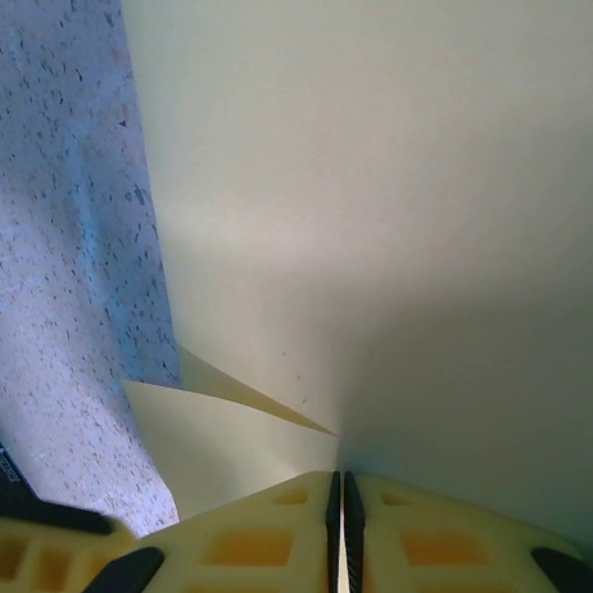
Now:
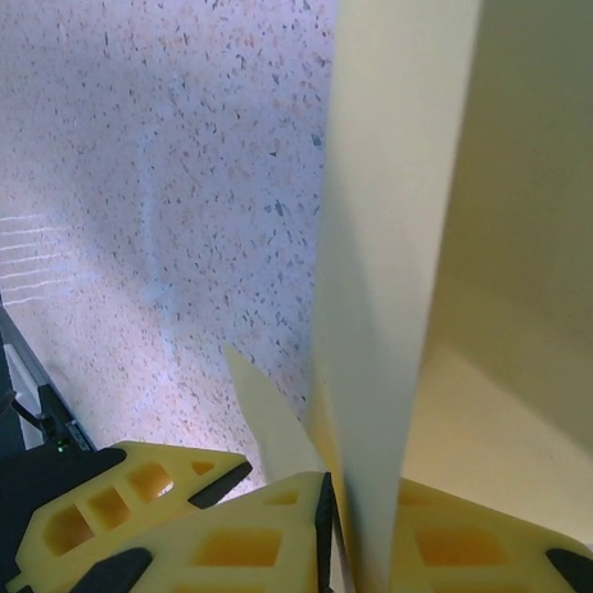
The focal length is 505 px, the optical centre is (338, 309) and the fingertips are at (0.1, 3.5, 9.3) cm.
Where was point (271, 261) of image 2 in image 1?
[142, 263]
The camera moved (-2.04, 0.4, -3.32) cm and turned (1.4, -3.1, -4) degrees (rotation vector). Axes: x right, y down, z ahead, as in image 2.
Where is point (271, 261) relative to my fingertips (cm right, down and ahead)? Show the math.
Match in image 1: (142, 263)
Lens distortion: small
Without the rotation = (142, 263) rotated by (-1.4, 3.1, 4) degrees = (176, 264)
Parallax in x = 176 - 271 = -95 px
Pixels from centre = 176 - 338 = -162 px
Depth = (focal length * move right - pixels from centre * move ahead) / parallax = (505 * (-2.04) - (-162) * (-3.32)) / (-95) = (-1030.2 - 537.84) / (-95) = -1568.04 / (-95) = 16.5 cm
Right of the camera = (x - centre x) * depth / focal length = (271 - 338) * 16.5 / 505 = -2.2 cm
Down from the camera = (y - centre y) * depth / focal length = (261 - 309) * 16.5 / 505 = -1.6 cm
From the fingertips = (right, down, depth) - fingertips = (-2.2, -1.6, 16.5) - (0.1, 3.5, 9.3) = (-2.3, -5.1, 7.2) cm
Is that point where the fingertips would close? no
